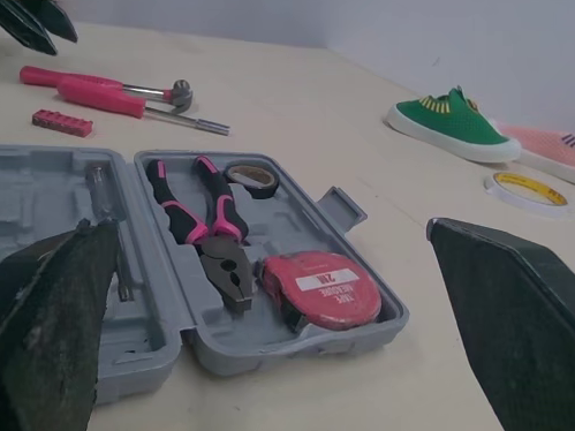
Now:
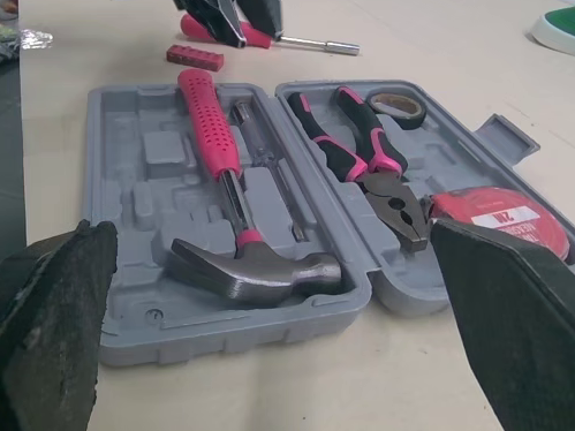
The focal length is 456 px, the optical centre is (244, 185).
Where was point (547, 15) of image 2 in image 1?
[398, 105]
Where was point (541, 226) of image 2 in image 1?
[358, 287]
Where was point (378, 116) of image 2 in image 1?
[230, 185]
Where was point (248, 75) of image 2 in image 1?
[110, 141]
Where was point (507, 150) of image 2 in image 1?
[341, 219]
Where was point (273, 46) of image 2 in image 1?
[146, 117]
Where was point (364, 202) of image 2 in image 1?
[197, 263]
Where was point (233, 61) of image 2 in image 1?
[101, 129]
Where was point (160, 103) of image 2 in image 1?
[11, 163]
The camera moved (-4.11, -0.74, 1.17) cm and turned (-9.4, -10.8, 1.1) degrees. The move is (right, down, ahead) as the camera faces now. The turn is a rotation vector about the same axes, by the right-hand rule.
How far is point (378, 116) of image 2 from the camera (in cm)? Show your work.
In image 1: (230, 185)
Lens distortion: small
Without the rotation = (230, 185) rotated by (9.4, 10.8, -1.1) degrees = (316, 108)
Parallax in x = 316 - 378 = -62 px
Pixels from centre = 316 - 244 = 72 px
Depth = (focal length · move right - pixels from centre · move ahead) / parallax = (456 · (-4.11) - 72 · 1.17) / (-62) = (-1874.16 - 84.24) / (-62) = -1958.4 / (-62) = 31.6 cm
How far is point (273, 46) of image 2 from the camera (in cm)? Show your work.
In image 1: (146, 117)
Lens distortion: small
Without the rotation = (146, 117) rotated by (9.4, 10.8, -1.1) degrees = (230, 41)
Parallax in x = 230 - 273 = -43 px
Pixels from centre = 230 - 244 = -14 px
Depth = (focal length · move right - pixels from centre · move ahead) / parallax = (456 · (-4.11) - (-14) · 1.17) / (-43) = (-1874.16 - (-16.38)) / (-43) = -1857.78 / (-43) = 43.2 cm
